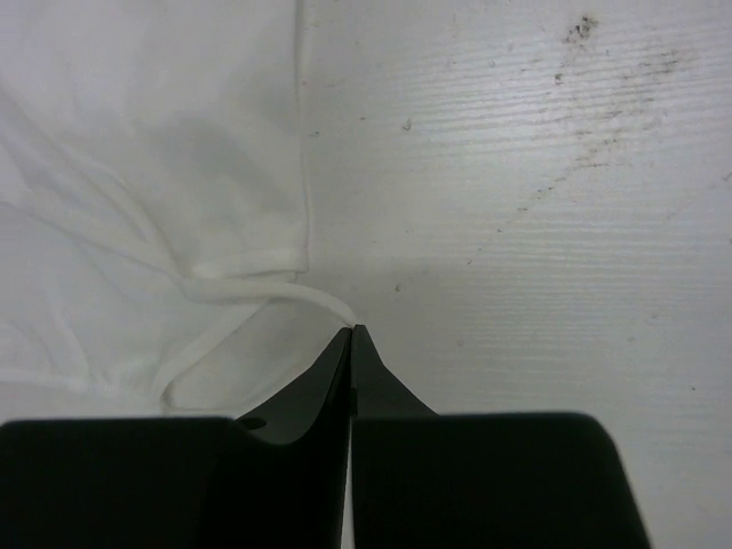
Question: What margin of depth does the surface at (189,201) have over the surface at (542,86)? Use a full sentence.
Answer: The depth of the surface at (189,201) minus the depth of the surface at (542,86) comes out to 0.026 metres.

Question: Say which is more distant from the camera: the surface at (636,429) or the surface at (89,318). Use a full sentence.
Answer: Between the surface at (636,429) and the surface at (89,318), the one lying at greater depth is the surface at (89,318).

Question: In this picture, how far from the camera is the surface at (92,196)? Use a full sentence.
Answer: The surface at (92,196) appears at a camera distance of 0.198 metres.

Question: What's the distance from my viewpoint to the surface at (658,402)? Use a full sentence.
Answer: From the viewpoint of this photo, the surface at (658,402) is 0.176 metres away.

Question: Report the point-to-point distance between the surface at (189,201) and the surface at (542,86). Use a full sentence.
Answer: The distance separating the surface at (189,201) and the surface at (542,86) is roughly 0.148 metres.

